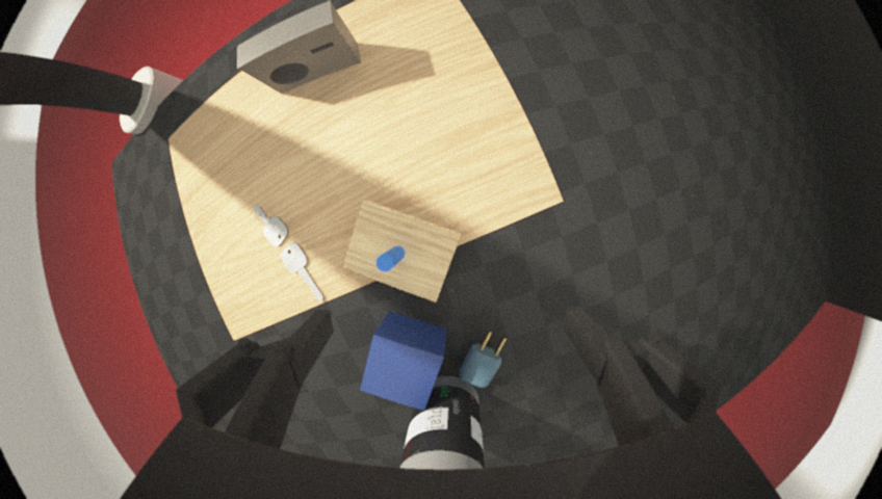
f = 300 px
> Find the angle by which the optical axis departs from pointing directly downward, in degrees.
8
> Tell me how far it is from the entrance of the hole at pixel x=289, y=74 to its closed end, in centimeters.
1.5
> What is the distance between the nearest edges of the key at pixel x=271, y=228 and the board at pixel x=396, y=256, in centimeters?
6.0
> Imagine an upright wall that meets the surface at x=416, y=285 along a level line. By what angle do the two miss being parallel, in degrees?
90
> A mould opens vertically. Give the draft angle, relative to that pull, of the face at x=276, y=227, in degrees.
89
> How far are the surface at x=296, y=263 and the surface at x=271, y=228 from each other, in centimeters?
3.9
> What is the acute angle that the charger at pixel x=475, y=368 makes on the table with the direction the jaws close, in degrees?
65
